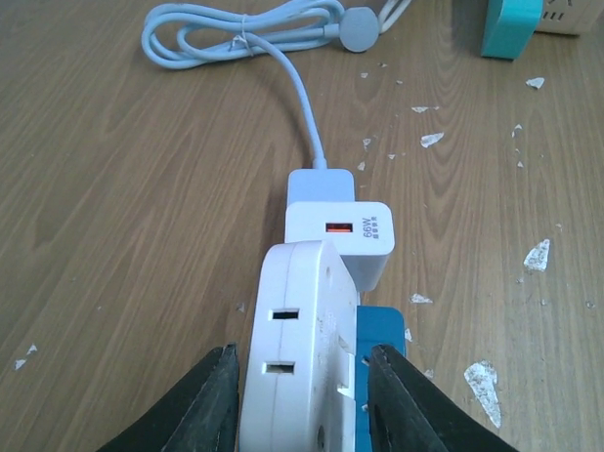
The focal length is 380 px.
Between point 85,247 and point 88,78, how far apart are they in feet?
0.609

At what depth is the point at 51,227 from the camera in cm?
27.6

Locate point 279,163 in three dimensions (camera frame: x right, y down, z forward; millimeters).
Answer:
(-18, -48, 299)

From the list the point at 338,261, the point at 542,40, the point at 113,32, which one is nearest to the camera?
the point at 338,261

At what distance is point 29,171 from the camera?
303 millimetres

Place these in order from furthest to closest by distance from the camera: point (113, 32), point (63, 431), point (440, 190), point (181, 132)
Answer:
point (113, 32) > point (181, 132) > point (440, 190) > point (63, 431)

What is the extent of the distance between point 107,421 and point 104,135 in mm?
224

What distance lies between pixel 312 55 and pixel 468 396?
1.018 ft

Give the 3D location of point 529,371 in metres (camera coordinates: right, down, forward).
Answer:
(0.130, 0.083, 0.217)

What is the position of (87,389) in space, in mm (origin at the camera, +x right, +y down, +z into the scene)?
(-125, 95, 219)

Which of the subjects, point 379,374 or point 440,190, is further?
point 440,190

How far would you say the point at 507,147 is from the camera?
300 millimetres

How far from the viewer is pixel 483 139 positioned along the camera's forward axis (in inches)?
12.03

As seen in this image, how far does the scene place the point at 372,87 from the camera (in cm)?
33.9

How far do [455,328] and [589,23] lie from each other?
321mm

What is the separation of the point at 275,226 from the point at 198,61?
0.185 m

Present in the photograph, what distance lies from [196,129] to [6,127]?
169 mm

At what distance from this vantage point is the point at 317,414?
87mm

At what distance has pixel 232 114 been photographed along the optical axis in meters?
0.327

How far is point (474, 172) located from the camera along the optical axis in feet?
0.948

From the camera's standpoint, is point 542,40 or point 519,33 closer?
point 519,33

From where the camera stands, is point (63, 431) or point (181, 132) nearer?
point (63, 431)

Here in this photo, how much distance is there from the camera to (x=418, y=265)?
0.252 meters
